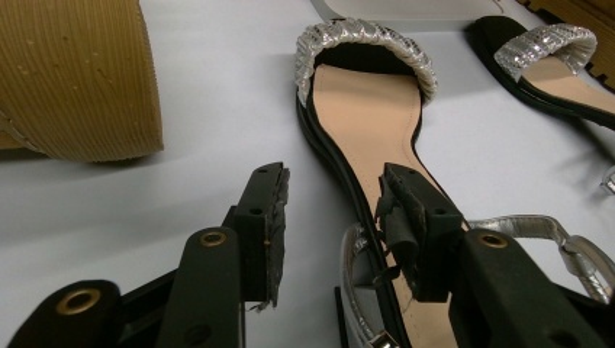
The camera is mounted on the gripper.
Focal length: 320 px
Which is closer to the camera if you compare the point at (380, 284) and the point at (206, 99)?

The point at (380, 284).

Which is closer to the camera if you compare the point at (511, 31) and the point at (430, 282)?

The point at (430, 282).

Which is closer to the camera if you compare the point at (324, 96) and the point at (456, 322)?

The point at (456, 322).

What is the depth value of the point at (460, 293)?

7.1 centimeters.

The point at (206, 99) is how far from the point at (430, 282)?

15.2 centimeters.

What's the length of the vector from the point at (324, 96) to the point at (460, 293)?

13.8 centimeters.

Estimate, in the real 3D scene, the distance from the point at (456, 322) to the point at (511, 31).

32.6 centimeters.

